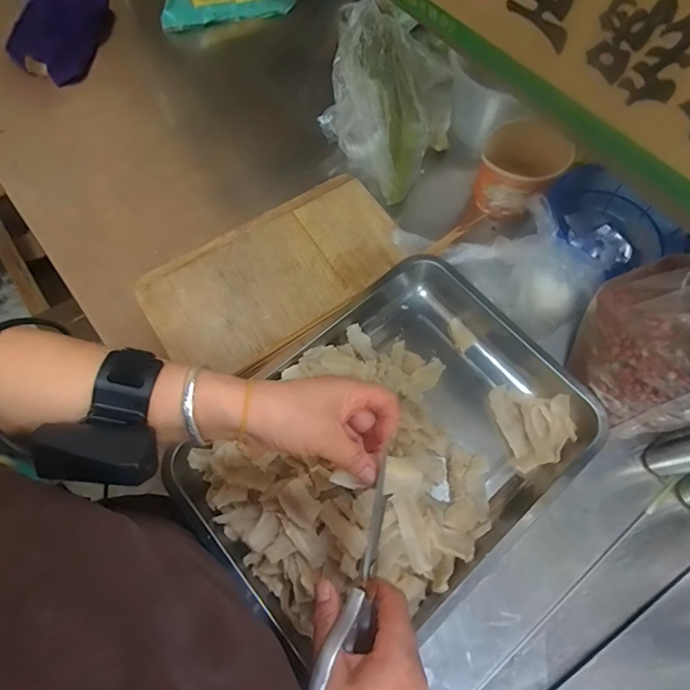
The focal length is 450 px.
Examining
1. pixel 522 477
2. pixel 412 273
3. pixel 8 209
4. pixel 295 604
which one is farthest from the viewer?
pixel 8 209

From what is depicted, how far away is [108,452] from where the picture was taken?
27.2 cm

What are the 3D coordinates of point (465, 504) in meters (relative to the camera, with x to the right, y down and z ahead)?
(0.126, 0.166, 0.472)

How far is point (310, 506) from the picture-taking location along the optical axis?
0.42m

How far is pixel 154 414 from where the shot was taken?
30.4cm

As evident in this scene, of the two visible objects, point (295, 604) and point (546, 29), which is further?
point (295, 604)

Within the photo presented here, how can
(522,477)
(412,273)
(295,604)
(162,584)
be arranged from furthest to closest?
(412,273) > (522,477) > (295,604) > (162,584)

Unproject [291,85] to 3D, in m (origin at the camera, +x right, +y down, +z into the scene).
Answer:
(-0.115, -0.562, 0.981)

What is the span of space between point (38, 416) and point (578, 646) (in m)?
0.54

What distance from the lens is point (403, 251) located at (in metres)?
0.59

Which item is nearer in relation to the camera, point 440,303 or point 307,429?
point 307,429

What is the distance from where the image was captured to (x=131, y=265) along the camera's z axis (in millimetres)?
632

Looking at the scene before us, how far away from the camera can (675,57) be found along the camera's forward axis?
0.25m

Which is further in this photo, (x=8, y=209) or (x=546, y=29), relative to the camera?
(x=8, y=209)

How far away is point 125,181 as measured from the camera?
2.220 feet

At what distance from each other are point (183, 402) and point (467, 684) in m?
0.40

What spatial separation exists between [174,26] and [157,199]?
37.1cm

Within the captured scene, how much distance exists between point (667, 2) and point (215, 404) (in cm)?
34.6

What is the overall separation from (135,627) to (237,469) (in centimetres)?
24.1

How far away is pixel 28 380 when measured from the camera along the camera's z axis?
29.0 cm

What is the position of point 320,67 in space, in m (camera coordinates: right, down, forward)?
(-0.052, -0.588, 0.961)

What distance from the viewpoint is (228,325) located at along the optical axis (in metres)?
0.55

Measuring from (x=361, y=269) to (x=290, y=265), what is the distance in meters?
0.09
